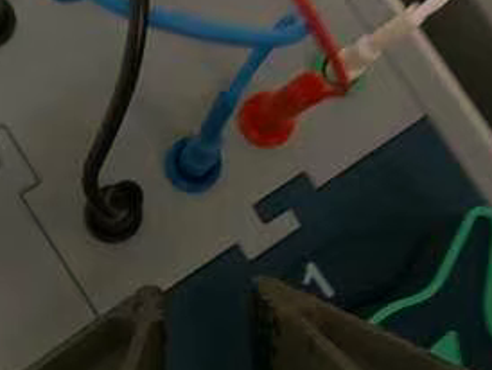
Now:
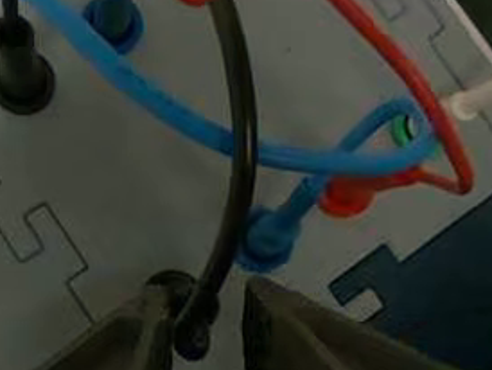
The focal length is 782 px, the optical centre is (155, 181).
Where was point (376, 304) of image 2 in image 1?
[295, 224]
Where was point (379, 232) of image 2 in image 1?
[298, 162]
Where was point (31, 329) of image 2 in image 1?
out of view
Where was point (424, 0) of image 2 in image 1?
out of view
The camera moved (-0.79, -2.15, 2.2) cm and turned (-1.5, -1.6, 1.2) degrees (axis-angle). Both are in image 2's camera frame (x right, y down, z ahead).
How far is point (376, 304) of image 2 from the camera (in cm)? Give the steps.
In image 1: (295, 224)
Lens distortion: small
With the camera's turn undone = (295, 224) rotated by (1.5, 1.6, -1.2) degrees = (318, 200)
Disparity in y = 200 - 304 = -104 px
Pixels from centre = 200 - 181 = 19 px
Depth = (focal length · move down - pixels from centre · move ahead) / disparity = (782 · (-2.15) - 19 · 2.2) / (-104) = (-1681.3 - 41.8) / (-104) = -1723.1 / (-104) = 16.6 cm
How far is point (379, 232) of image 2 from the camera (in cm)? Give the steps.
In image 1: (298, 162)
Lens distortion: small
With the camera's turn undone = (298, 162) rotated by (1.5, 1.6, -1.2) degrees = (320, 138)
Disparity in y = 138 - 232 = -94 px
Pixels from centre = 138 - 181 = -43 px
Depth = (focal length · move down - pixels from centre · move ahead) / disparity = (782 · (-2.15) - (-43) · 2.2) / (-94) = (-1681.3 - (-94.6)) / (-94) = -1586.7 / (-94) = 16.9 cm
